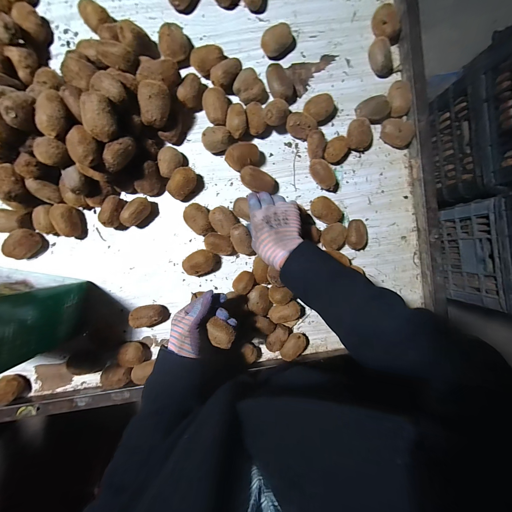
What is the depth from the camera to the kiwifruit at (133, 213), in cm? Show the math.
Opposite edges: (122, 224), (148, 200)
True size parallel to the image plane: about 7.3 cm
Size in the image = sqrt((148 - 122)^2 + (224 - 200)^2) = 35 px
Focal length: about 230 px
Depth = focal length * true size / size in the image = 230 * 7.3 / 35 = 48.0 cm
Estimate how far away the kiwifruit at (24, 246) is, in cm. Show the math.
Opposite edges: (2, 244), (43, 244)
True size parallel to the image plane: about 8.4 cm
Size in the image = 43 - 2 = 41 px
Depth = focal length * true size / size in the image = 230 * 8.4 / 41 = 47.1 cm
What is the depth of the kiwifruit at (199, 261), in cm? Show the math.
Opposite edges: (182, 263), (221, 263)
True size parallel to the image plane: about 8.3 cm
Size in the image = 221 - 182 = 39 px
Depth = focal length * true size / size in the image = 230 * 8.3 / 39 = 48.9 cm
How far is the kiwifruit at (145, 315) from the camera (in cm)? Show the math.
Opposite edges: (128, 318), (168, 314)
True size parallel to the image plane: about 8.7 cm
Size in the image = sqrt((168 - 128)^2 + (318 - 314)^2) = 40 px
Depth = focal length * true size / size in the image = 230 * 8.7 / 40 = 50.0 cm
